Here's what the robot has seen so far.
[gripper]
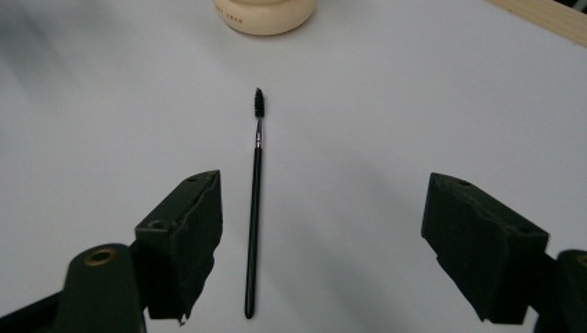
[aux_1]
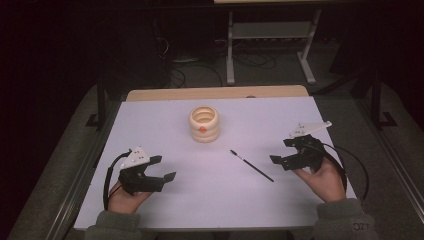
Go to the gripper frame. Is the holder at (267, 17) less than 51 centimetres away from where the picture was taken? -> Yes.
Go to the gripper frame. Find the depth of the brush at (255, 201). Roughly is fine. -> 21 centimetres or so.
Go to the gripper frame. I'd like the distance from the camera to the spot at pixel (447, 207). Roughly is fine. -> It's roughly 9 centimetres from the lens.
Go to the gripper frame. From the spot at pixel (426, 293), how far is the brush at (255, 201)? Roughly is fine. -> Around 12 centimetres, point to point.
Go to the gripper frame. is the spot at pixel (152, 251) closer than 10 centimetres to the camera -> Yes.
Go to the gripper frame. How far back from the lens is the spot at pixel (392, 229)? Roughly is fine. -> Roughly 20 centimetres from the viewpoint.
